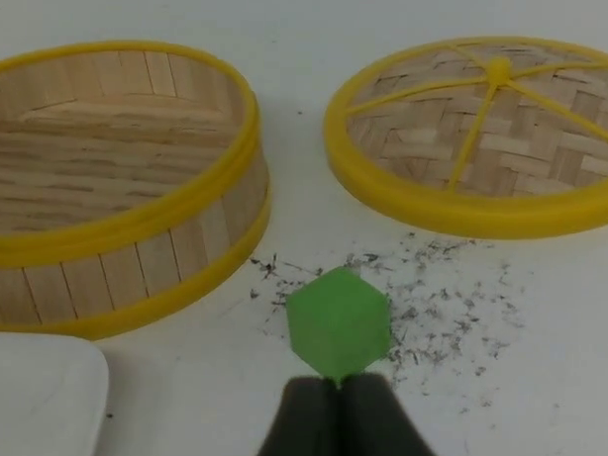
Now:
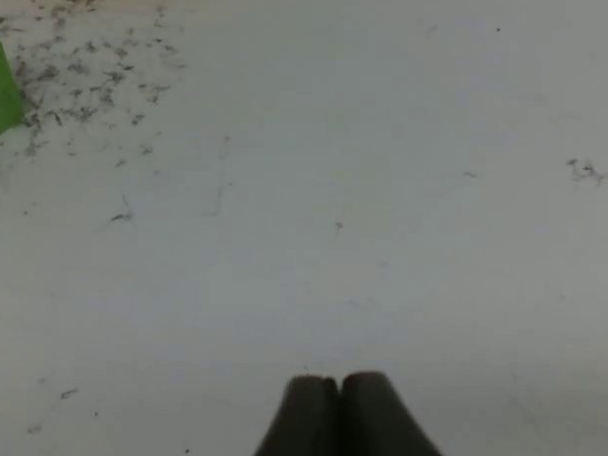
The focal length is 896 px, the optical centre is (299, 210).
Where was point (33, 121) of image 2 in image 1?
[395, 356]
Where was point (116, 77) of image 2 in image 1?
[464, 327]
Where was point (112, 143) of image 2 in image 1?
[458, 390]
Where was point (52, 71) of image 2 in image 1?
[413, 312]
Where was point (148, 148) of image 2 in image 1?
[488, 401]
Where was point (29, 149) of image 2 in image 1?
[391, 382]
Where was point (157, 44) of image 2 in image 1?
[501, 300]
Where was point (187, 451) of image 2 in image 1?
out of view
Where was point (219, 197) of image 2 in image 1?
out of view
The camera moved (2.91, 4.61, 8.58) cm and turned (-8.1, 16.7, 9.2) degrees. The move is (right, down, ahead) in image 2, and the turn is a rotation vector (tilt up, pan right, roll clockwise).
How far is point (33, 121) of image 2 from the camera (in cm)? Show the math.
Match in image 1: (395, 356)
Lens distortion: small
Without the rotation = (395, 356) rotated by (8.1, -16.7, -9.2) degrees = (145, 232)
Shift in x = 145 - 33 = 112 px
Pixels from centre = 145 - 299 = -154 px
Depth = (focal length × move right - pixels from centre × move ahead) / shift = (896 × 2.91 - (-154) × 8.58) / 112 = (2607.36 - (-1321.32)) / 112 = 3928.68 / 112 = 35.1 cm
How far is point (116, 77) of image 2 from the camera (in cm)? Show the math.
Match in image 1: (464, 327)
Lens distortion: small
Without the rotation = (464, 327) rotated by (8.1, -16.7, -9.2) degrees = (207, 192)
Shift in y = 192 - 77 = 115 px
Pixels from centre = 192 - 210 = -18 px
Depth = (focal length × move down - pixels from centre × move ahead) / shift = (896 × 4.61 - (-18) × 8.58) / 115 = (4130.56 - (-154.44)) / 115 = 4285 / 115 = 37.3 cm
